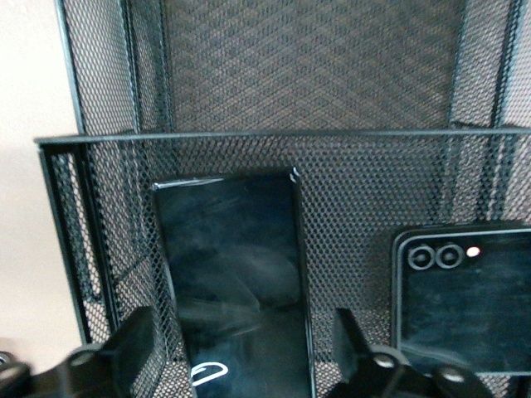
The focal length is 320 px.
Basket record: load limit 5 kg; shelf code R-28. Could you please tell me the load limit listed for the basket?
The listed load limit for the basket is 5 kg.
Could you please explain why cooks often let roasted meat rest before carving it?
Resting lets the juices settle back through the meat, so less is lost when it is carved.
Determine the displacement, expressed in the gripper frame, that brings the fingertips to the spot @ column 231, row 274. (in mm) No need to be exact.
left: 7, up: 22 and forward: 3
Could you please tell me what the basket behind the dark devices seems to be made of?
Black metal mesh
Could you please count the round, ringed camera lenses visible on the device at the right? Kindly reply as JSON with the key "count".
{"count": 2}
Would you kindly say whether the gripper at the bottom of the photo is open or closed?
It looks open
